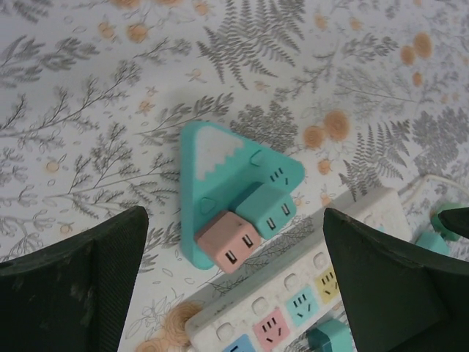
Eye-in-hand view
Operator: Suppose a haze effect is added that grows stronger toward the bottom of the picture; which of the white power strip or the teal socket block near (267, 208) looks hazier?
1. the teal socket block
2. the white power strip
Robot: 2
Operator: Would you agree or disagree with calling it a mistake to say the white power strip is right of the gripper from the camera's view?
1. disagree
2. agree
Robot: 1
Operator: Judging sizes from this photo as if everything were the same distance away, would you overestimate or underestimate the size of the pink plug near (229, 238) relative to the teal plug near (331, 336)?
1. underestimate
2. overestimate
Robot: 2
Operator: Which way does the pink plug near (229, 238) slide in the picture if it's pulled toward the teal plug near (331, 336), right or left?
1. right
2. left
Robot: 1
